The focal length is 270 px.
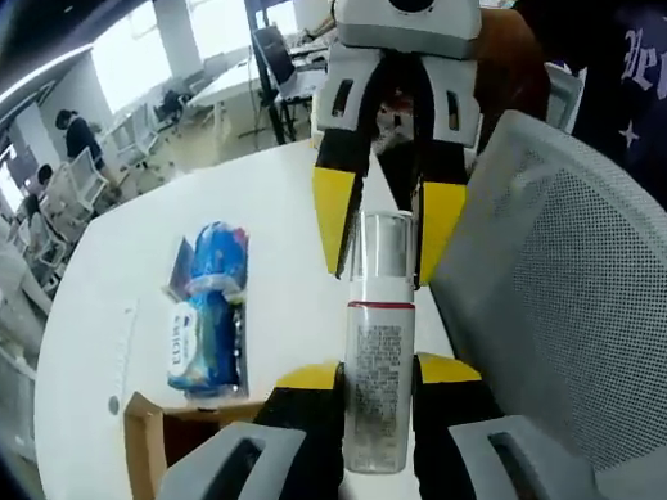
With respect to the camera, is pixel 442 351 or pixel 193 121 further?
pixel 193 121

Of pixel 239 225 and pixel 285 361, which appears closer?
pixel 285 361

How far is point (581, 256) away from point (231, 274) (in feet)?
1.49

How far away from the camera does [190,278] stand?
0.41m

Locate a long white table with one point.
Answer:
(115,328)

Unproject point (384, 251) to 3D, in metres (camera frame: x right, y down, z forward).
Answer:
(0.021, 0.001, 0.110)

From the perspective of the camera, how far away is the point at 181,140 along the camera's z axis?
3.30m

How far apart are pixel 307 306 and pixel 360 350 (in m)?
0.30

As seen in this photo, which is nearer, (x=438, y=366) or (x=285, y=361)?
(x=438, y=366)

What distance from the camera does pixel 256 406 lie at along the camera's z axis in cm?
23.2

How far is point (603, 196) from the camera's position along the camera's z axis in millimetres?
136

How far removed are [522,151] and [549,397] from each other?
256mm

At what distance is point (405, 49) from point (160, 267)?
0.61m

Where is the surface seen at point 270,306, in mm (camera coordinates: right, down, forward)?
(-98, 86, 407)

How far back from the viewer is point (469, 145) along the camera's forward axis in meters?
0.11

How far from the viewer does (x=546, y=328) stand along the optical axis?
0.642 feet

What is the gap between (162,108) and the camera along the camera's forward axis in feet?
10.61

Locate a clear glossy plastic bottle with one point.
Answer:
(378, 354)

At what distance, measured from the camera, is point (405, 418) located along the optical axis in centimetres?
9.2

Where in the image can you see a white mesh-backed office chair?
[590,328]
